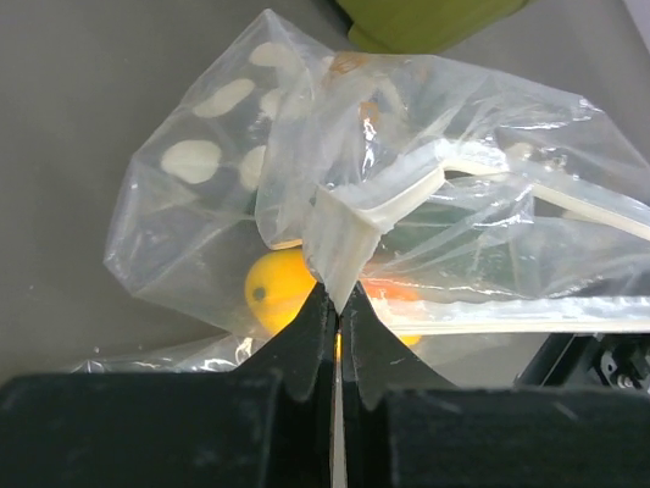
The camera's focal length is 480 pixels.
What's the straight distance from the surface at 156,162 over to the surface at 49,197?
about 57 millimetres
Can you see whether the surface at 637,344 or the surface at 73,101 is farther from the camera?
the surface at 637,344
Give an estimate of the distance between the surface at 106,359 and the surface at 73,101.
about 141 millimetres
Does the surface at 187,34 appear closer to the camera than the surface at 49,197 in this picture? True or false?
false
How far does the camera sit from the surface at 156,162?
about 270 millimetres
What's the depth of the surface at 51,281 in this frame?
about 246 millimetres
